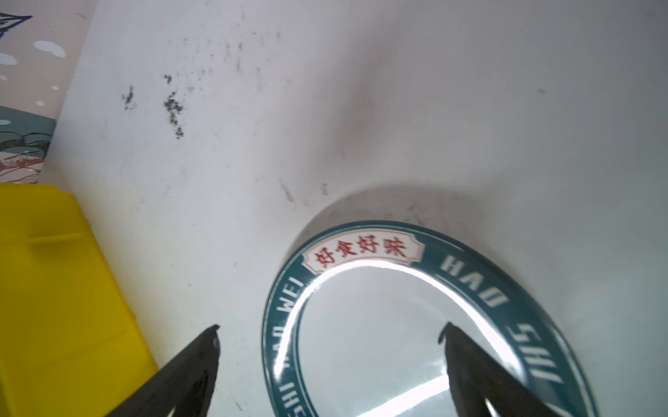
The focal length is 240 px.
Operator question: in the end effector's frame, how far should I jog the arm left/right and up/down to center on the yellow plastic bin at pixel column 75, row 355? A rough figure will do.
Go 0.24 m left and 0.13 m down.
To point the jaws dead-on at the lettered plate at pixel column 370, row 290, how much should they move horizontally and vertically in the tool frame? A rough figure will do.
It's 0.03 m right and 0.03 m down in the gripper's frame.
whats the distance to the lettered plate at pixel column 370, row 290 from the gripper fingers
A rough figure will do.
Roughly 0.06 m.
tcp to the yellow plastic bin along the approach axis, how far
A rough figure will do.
The yellow plastic bin is 0.08 m ahead.
